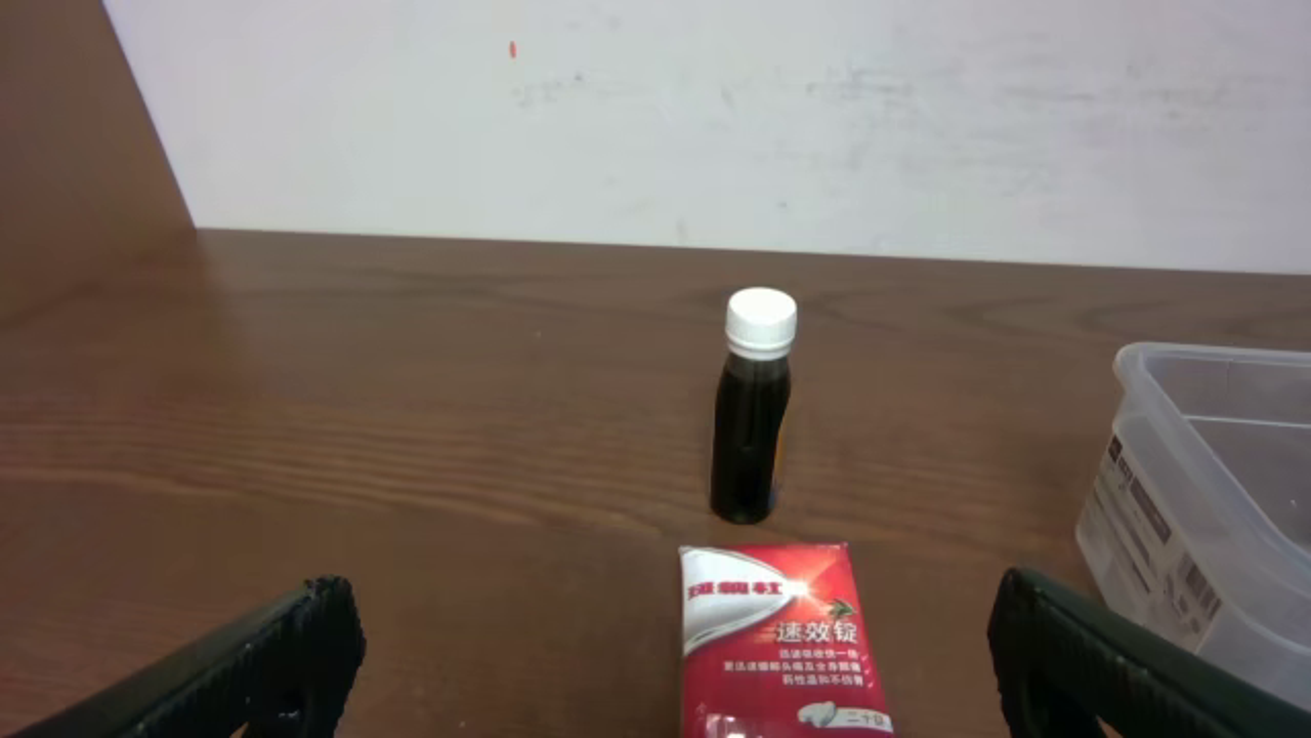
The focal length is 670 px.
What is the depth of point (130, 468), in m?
0.370
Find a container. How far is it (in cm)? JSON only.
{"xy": [1195, 523], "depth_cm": 22.8}
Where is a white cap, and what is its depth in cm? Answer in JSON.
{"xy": [763, 308], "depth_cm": 28.1}
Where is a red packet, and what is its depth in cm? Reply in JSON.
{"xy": [781, 673], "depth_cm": 22.4}
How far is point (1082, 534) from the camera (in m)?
0.314
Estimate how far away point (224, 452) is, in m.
0.381
